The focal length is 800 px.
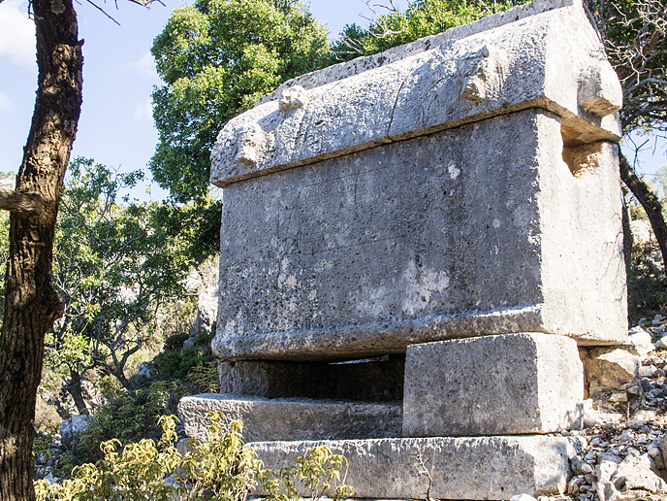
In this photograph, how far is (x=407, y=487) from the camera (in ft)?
12.8

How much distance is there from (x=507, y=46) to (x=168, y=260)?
7.23 metres

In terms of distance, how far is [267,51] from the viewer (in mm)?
10920

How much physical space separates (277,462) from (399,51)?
2.60 metres

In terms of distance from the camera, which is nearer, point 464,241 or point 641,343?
point 464,241

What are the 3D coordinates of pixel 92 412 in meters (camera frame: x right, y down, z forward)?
(-2.91, 1.95, 9.64)

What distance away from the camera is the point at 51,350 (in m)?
9.38

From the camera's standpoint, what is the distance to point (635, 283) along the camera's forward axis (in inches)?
326

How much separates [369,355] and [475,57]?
1878mm

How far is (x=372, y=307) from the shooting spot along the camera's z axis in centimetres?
446

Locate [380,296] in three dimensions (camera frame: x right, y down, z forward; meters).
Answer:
(0.26, 0.26, 4.44)

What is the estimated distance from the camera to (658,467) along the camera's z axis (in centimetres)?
356

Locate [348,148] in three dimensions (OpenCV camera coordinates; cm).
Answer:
(9, -60, 471)

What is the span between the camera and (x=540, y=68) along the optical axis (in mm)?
4054

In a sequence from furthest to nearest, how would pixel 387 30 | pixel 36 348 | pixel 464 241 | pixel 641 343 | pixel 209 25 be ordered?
pixel 209 25 → pixel 387 30 → pixel 641 343 → pixel 464 241 → pixel 36 348

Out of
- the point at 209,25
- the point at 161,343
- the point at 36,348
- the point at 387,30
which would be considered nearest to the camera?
the point at 36,348

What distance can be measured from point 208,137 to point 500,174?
6.96m

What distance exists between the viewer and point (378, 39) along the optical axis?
32.0ft

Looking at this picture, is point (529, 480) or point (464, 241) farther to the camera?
point (464, 241)

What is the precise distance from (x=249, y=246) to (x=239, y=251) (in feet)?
0.29

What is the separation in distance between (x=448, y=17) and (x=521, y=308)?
5534 mm

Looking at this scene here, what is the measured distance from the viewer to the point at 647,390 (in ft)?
14.9

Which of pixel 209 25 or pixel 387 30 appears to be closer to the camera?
pixel 387 30
